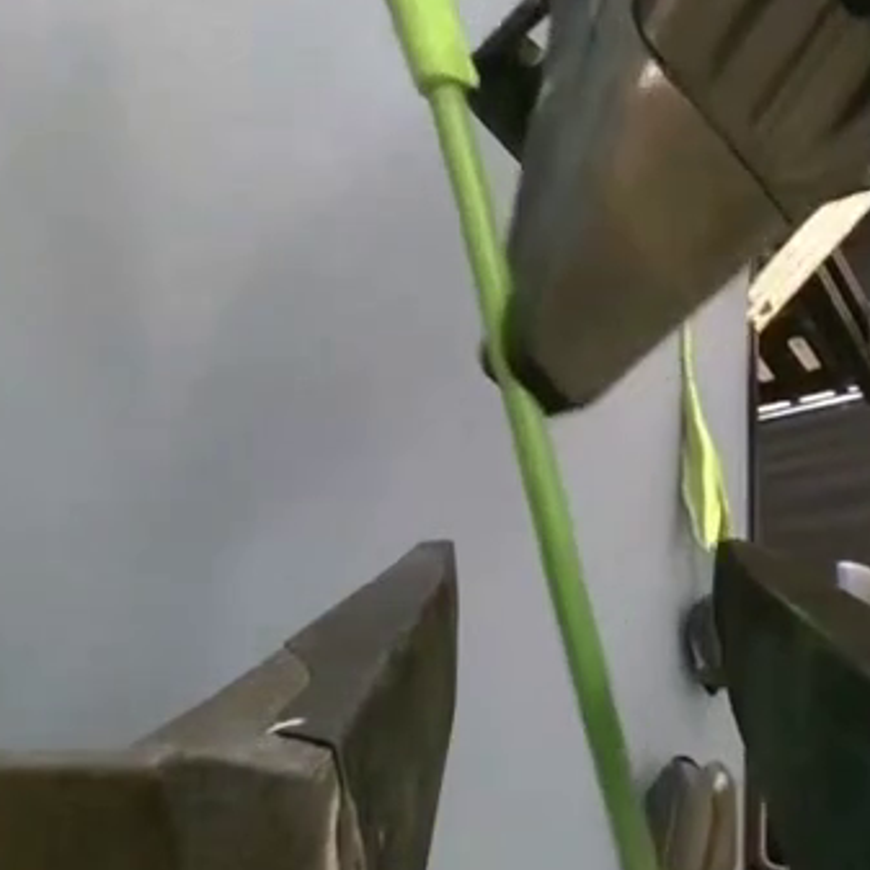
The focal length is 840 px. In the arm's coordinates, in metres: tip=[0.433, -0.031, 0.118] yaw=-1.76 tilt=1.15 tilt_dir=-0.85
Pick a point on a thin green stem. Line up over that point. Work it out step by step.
Thin green stem: at (540, 491)
Spot straight below the gripper: (118, 674)
Offset right in the picture ≈ -0.014 m (measured in the arm's xy plane; from this camera angle, the point appears right of the landing spot)
Offset up in the picture ≈ 0.009 m
Picture right, in the arm's axes = (cos(yaw), sin(yaw)) = (cos(-1.76), sin(-1.76)) = (-0.188, -0.982)
Picture up, in the arm's axes = (-sin(yaw), cos(yaw)) = (0.982, -0.188)
Move = offset right × picture right + offset up × picture up = -0.014 × (-0.188, -0.982) + 0.009 × (0.982, -0.188) = (0.011, 0.012) m
Target = tip + move = (0.433, -0.031) + (0.011, 0.012) = (0.444, -0.019) m
Distance to move = √(0.011² + 0.012²) = 0.016 m
Lined up to begin with (within 0.02 m)? 0.016 < 0.02, so yes
